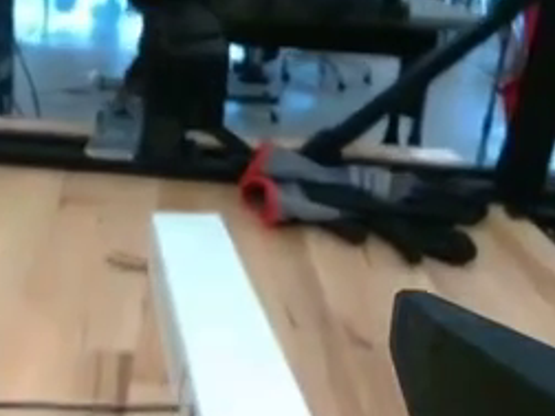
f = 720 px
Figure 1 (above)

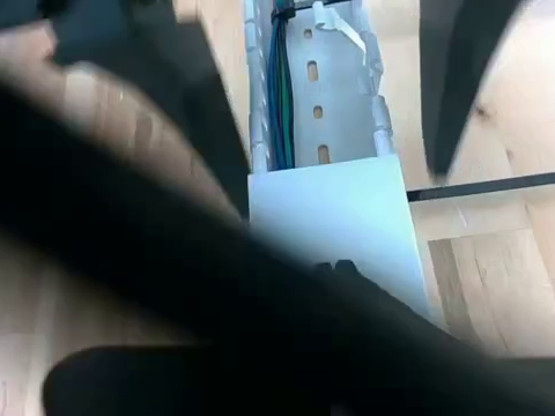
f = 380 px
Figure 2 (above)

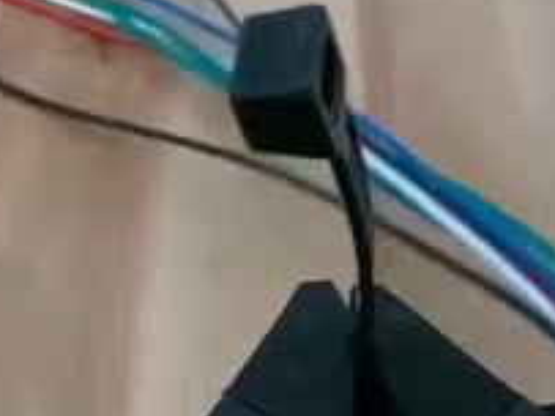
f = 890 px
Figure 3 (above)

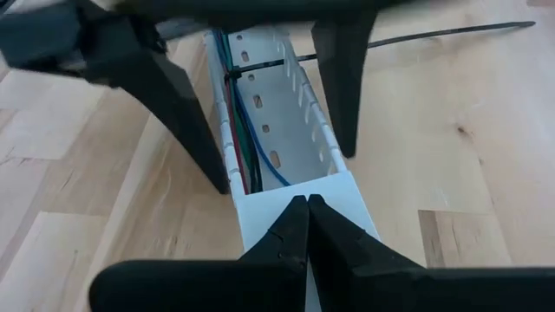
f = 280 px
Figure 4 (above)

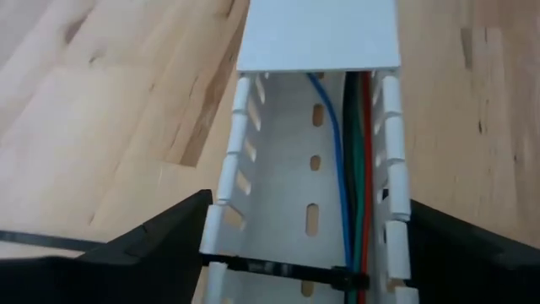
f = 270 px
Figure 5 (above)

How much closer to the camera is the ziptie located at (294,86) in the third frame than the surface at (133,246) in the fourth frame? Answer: 0.051 metres
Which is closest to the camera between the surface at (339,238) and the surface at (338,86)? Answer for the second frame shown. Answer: the surface at (339,238)
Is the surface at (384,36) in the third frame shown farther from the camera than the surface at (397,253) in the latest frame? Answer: yes
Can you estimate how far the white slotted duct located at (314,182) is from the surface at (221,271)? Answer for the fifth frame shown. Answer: roughly 0.053 metres
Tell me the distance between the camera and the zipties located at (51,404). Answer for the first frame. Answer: roughly 0.354 metres
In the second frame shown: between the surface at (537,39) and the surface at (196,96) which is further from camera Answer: the surface at (537,39)
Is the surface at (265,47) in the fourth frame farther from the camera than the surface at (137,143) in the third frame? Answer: no
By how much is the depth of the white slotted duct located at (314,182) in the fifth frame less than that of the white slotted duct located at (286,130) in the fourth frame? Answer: 0.025 metres
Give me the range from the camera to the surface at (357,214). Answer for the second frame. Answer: roughly 0.112 metres
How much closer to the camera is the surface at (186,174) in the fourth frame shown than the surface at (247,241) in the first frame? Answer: 0.420 metres
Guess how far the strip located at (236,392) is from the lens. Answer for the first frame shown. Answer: roughly 0.327 metres
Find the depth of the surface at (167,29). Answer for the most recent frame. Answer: roughly 0.189 metres
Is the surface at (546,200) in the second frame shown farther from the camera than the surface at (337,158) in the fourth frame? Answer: yes
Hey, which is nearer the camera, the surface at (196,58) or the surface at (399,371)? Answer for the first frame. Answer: the surface at (399,371)
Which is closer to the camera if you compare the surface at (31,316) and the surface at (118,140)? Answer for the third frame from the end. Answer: the surface at (31,316)
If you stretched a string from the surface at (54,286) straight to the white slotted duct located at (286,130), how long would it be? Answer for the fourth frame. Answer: roughly 0.131 metres
